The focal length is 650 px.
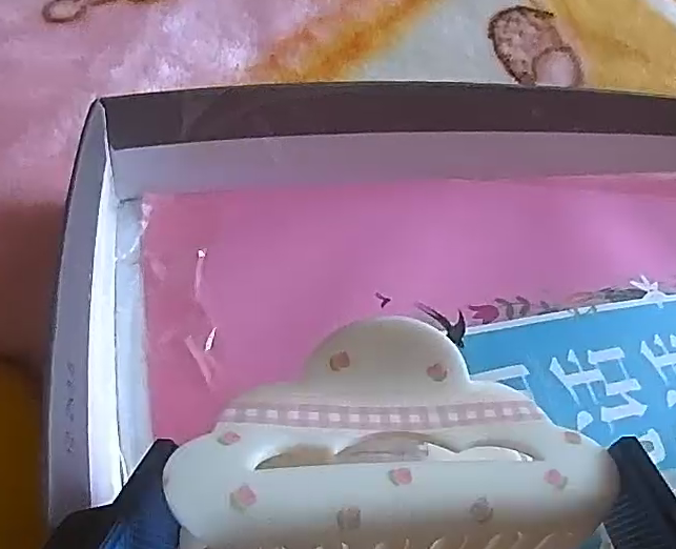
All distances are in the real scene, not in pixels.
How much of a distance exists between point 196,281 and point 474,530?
11.3cm

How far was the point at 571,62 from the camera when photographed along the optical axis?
29.4 cm

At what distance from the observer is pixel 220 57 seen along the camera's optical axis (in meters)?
0.255

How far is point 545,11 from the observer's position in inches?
12.70

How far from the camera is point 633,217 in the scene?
223 mm

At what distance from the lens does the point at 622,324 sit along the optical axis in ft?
0.607

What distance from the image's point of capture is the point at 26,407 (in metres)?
0.147

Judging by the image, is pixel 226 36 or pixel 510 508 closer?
pixel 510 508

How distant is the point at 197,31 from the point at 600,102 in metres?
0.170

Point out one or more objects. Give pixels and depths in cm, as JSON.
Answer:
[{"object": "open box", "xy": [454, 123], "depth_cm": 20.6}]

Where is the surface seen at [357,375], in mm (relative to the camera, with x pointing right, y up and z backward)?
(3, -18, -112)

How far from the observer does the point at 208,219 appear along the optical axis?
0.636ft

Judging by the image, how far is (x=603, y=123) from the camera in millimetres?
219

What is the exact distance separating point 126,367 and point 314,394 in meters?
0.071

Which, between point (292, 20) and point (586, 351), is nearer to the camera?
point (586, 351)

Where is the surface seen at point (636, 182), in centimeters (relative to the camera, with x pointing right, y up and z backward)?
(11.7, 3.7, -23.4)

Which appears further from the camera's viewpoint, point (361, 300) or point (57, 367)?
point (361, 300)

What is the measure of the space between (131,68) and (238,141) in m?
0.085
